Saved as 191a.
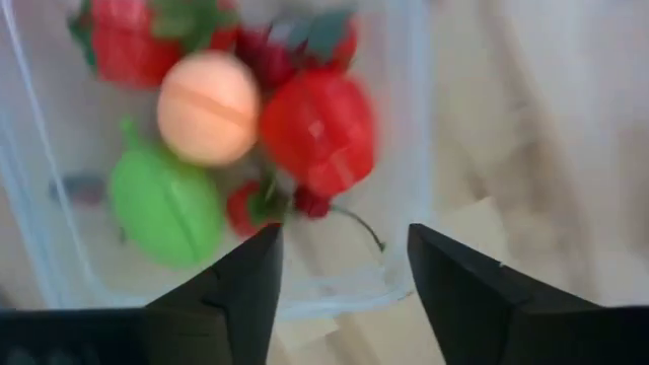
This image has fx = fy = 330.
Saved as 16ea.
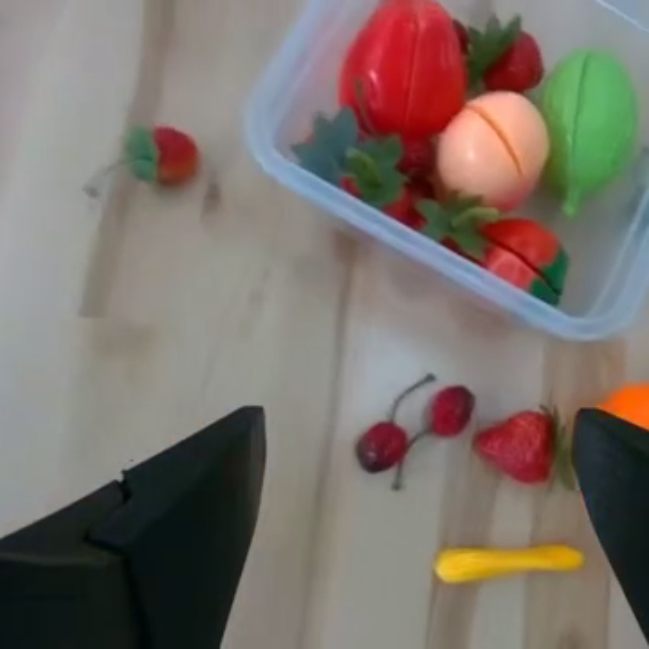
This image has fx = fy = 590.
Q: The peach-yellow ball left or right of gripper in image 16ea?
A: right
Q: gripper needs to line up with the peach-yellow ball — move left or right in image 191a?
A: left
